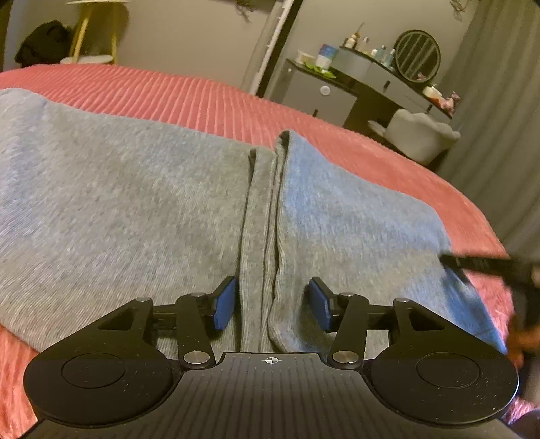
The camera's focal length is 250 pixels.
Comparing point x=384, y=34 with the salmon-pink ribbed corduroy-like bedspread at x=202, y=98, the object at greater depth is point x=384, y=34.
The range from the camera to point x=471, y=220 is 0.551 m.
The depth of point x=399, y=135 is 1.369 m.
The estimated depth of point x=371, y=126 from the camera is 1.522 m.
